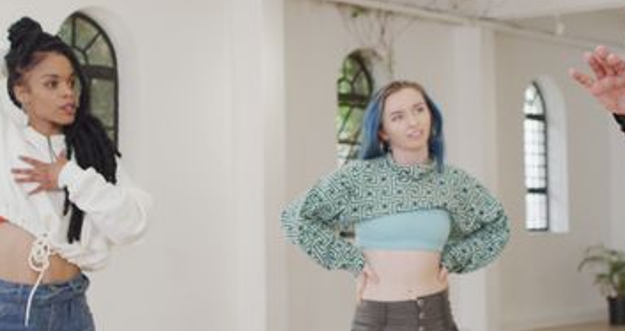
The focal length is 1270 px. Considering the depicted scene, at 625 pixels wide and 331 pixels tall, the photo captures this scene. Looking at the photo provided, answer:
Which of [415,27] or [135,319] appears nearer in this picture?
[135,319]

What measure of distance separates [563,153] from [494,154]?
192 centimetres

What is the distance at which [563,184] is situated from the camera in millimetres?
13592

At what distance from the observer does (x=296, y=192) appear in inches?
404

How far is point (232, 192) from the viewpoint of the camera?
32.0ft

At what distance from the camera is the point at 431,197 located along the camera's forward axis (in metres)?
3.85

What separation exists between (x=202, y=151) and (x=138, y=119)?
2.22ft

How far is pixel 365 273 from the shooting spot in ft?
12.5

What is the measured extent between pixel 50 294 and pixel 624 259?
11.3 m

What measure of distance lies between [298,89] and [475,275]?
2.79m

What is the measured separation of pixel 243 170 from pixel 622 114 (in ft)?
25.7

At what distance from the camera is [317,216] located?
403cm

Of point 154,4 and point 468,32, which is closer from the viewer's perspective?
point 154,4

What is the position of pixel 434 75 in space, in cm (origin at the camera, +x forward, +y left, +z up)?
(1176, -114, 84)

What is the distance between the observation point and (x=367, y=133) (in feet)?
13.1

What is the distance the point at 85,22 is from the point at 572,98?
21.3ft

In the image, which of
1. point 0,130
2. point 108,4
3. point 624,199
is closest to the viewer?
point 0,130

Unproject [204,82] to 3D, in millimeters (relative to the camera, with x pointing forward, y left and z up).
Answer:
(9570, 814, 627)

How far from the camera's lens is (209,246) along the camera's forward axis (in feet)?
31.4

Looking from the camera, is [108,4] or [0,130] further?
[108,4]

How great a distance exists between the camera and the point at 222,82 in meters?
9.71

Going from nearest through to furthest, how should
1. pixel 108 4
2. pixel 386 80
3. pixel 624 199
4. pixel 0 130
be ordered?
pixel 0 130, pixel 108 4, pixel 386 80, pixel 624 199

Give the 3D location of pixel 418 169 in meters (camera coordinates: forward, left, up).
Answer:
(3.90, -0.33, -0.01)
